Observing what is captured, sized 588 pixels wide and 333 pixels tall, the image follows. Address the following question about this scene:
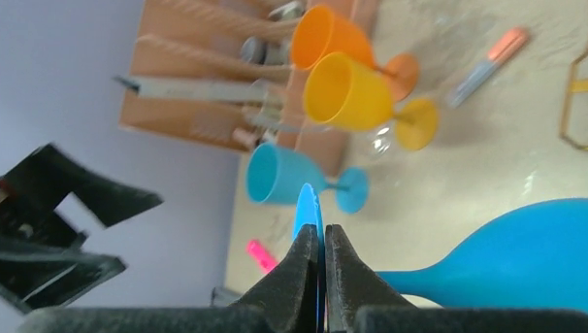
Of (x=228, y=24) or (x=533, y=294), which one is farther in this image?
(x=228, y=24)

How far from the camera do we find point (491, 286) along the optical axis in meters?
0.149

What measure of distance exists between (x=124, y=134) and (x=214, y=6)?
314 millimetres

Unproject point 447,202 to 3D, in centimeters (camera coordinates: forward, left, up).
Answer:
(51.6, -19.4, -4.5)

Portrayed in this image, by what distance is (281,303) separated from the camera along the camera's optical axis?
0.255 ft

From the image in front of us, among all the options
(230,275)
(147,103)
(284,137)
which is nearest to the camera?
(284,137)

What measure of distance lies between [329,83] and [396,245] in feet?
0.777

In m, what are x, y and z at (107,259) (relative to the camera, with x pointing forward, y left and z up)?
(0.346, 0.149, -0.075)

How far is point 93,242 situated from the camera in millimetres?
844

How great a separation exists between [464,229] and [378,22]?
36.6 cm

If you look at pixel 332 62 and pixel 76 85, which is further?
pixel 76 85

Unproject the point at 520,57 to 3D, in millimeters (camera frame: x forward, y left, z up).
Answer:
(469, -260, 125)

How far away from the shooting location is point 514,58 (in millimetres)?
474

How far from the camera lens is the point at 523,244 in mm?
150

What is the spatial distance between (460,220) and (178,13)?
25.08 inches

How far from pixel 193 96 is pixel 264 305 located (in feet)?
1.994

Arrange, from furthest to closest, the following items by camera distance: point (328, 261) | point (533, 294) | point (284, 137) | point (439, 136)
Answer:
point (284, 137) > point (439, 136) > point (533, 294) > point (328, 261)

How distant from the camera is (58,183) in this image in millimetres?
443

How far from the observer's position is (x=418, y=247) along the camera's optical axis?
0.540m

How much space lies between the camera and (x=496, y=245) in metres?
0.155

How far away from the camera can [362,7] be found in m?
0.677

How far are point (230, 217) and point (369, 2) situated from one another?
0.571m

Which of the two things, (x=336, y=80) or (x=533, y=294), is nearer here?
(x=533, y=294)
